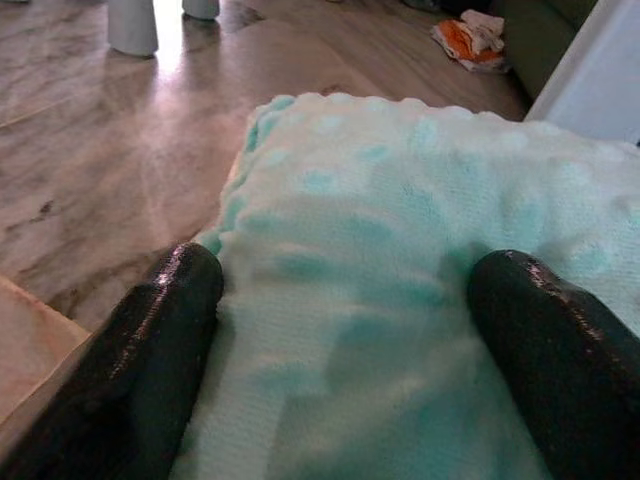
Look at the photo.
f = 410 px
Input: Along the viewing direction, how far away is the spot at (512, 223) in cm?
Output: 10.4cm
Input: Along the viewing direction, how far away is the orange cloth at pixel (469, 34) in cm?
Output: 126.9cm
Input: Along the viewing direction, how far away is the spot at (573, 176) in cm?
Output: 11.0cm
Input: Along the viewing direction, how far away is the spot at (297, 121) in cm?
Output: 14.3cm
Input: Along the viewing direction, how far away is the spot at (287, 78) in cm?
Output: 88.3cm
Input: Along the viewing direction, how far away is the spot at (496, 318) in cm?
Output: 8.8cm
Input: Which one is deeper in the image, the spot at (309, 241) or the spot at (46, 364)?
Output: The spot at (46, 364)
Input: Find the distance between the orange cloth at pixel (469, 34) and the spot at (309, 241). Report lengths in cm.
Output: 141.8cm
